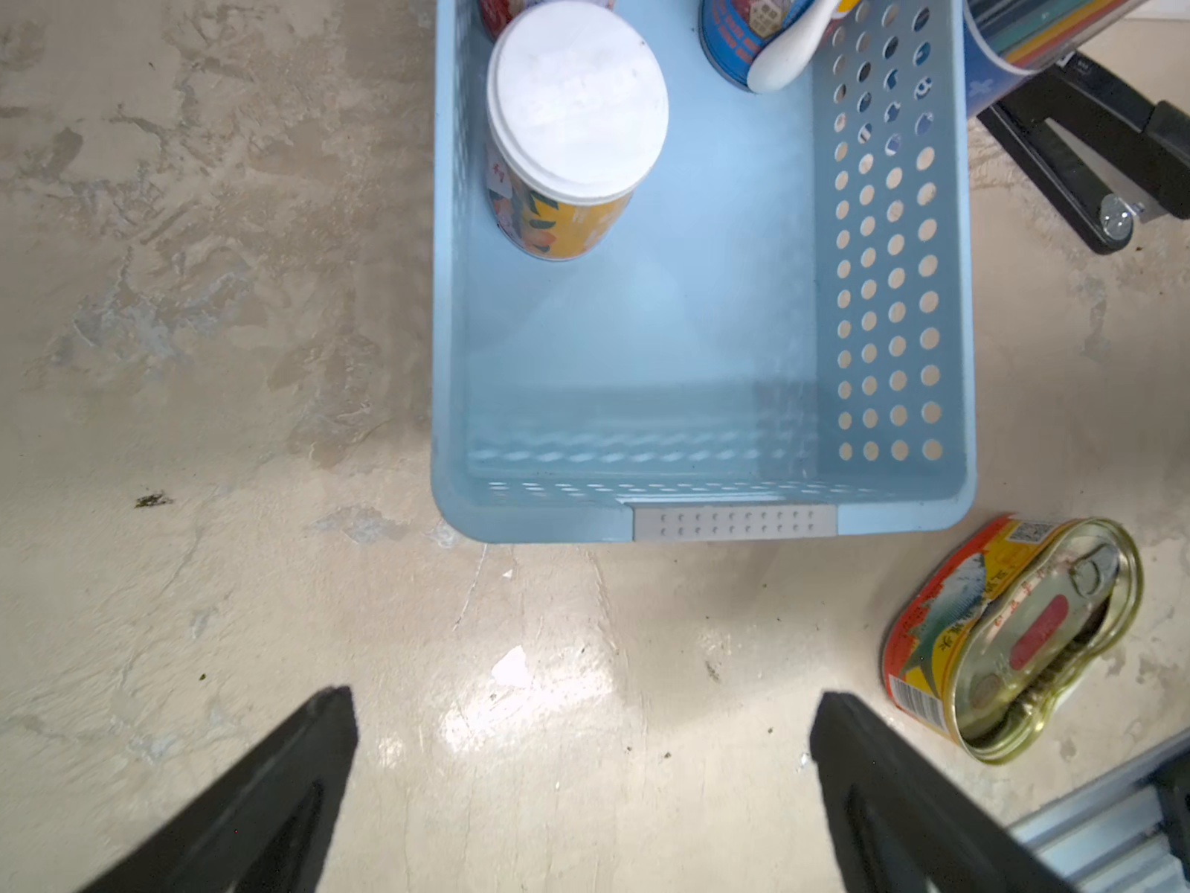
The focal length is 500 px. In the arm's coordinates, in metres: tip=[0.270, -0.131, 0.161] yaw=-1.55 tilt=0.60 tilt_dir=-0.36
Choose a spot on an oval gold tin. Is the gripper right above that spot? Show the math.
Oval gold tin: at (1012, 641)
Where the gripper would land: (520, 577)
Error right in the picture ≈ 0.248 m
Error up in the picture ≈ -0.036 m
Picture right, in the arm's axes = (cos(yaw), sin(yaw)) = (cos(-1.55), sin(-1.55)) = (0.021, -1.000)
Picture up, in the arm's axes = (-sin(yaw), cos(yaw)) = (1.000, 0.021)
Move = error right × picture right + error up × picture up = 0.248 × (0.021, -1.000) + (-0.036) × (1.000, 0.021) = (-0.031, -0.249) m
Target = tip + move = (0.270, -0.131) + (-0.031, -0.249) = (0.239, -0.380) m
Length of the move = √((-0.031)² + (-0.249)²) = 0.251 m
Lined up (within 0.02 m)? 0.251 ≥ 0.02, so no
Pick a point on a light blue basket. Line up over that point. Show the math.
Light blue basket: at (893, 310)
Where the gripper would land: (520, 577)
Error right in the picture ≈ 0.172 m
Error up in the picture ≈ 0.117 m
Picture right, in the arm's axes = (cos(yaw), sin(yaw)) = (cos(-1.55), sin(-1.55)) = (0.021, -1.000)
Picture up, in the arm's axes = (-sin(yaw), cos(yaw)) = (1.000, 0.021)
Move = error right × picture right + error up × picture up = 0.172 × (0.021, -1.000) + 0.117 × (1.000, 0.021) = (0.121, -0.170) m
Target = tip + move = (0.270, -0.131) + (0.121, -0.170) = (0.391, -0.301) m
Length of the move = √(0.121² + (-0.170)²) = 0.209 m
Already lined up (within 0.02 m)? 0.209 ≥ 0.02, so no
